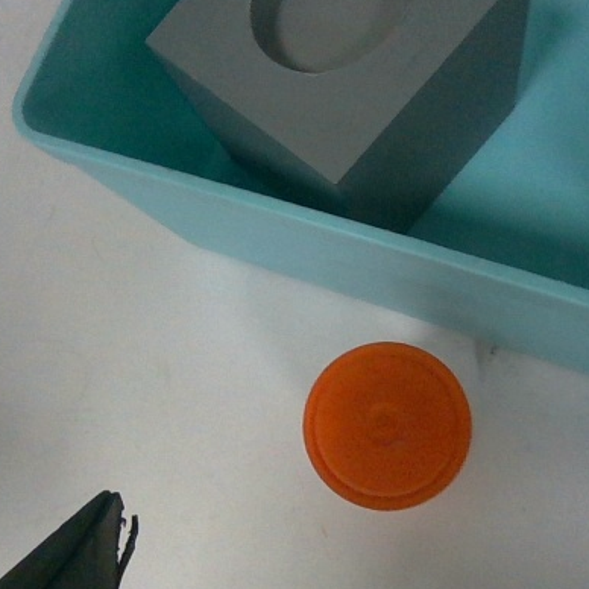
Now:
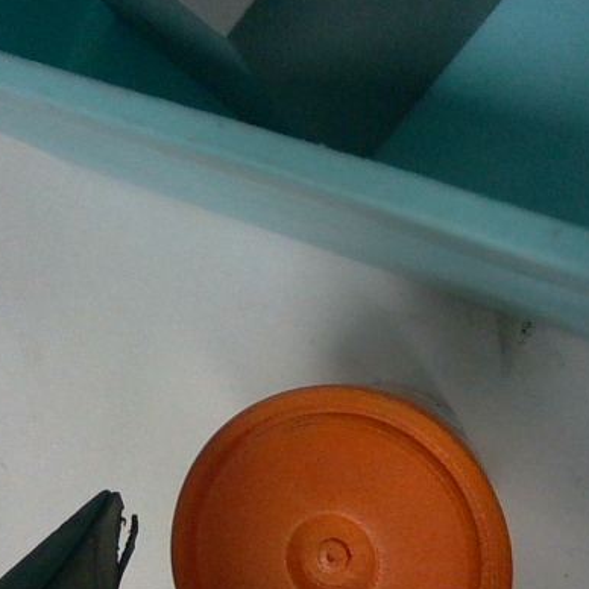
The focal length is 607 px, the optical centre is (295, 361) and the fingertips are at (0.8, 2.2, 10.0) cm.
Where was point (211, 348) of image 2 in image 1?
[287, 366]
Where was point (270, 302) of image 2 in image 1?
[327, 336]
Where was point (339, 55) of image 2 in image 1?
[385, 188]
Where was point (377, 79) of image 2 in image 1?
[401, 202]
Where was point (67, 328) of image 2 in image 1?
[189, 353]
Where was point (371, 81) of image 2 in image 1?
[398, 202]
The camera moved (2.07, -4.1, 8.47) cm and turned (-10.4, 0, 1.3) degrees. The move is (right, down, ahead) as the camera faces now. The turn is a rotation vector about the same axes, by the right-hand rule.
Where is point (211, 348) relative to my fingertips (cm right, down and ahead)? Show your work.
In image 1: (287, 366)
Lens distortion: small
With the camera's turn undone = (287, 366) rotated by (10.4, 0, -1.3) degrees = (286, 255)
Disparity in y = 255 - 348 = -93 px
Pixels from centre = 255 - 361 = -106 px
Depth = (focal length * move down - pixels from centre * move ahead) / disparity = (607 * (-4.1) - (-106) * 8.47) / (-93) = (-2488.7 - (-897.82)) / (-93) = -1590.88 / (-93) = 17.1 cm
Right of the camera = (x - centre x) * depth / focal length = (211 - 295) * 17.1 / 607 = -2.4 cm
Down from the camera = (y - centre y) * depth / focal length = (348 - 361) * 17.1 / 607 = -0.4 cm
From the fingertips = (right, down, depth) - fingertips = (-2.4, -0.4, 17.1) - (0.8, 2.2, 10.0) = (-3.2, -2.6, 7.1) cm
If I closed now, would that point be between the fingertips? no
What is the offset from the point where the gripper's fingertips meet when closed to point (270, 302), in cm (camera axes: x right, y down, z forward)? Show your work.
In image 1: (327, 336)
Lens distortion: small
With the camera's turn undone = (327, 336) rotated by (10.4, 0, -1.3) degrees = (326, 223)
Disparity in y = 223 - 302 = -79 px
Pixels from centre = 223 - 361 = -138 px
Depth = (focal length * move down - pixels from centre * move ahead) / disparity = (607 * (-4.1) - (-138) * 8.47) / (-79) = (-2488.7 - (-1168.86)) / (-79) = -1319.84 / (-79) = 16.7 cm
Right of the camera = (x - centre x) * depth / focal length = (270 - 295) * 16.7 / 607 = -0.7 cm
Down from the camera = (y - centre y) * depth / focal length = (302 - 361) * 16.7 / 607 = -1.6 cm
From the fingertips = (right, down, depth) - fingertips = (-0.7, -1.6, 16.7) - (0.8, 2.2, 10.0) = (-1.5, -3.8, 6.7) cm
If I closed now, would that point be between the fingertips? no
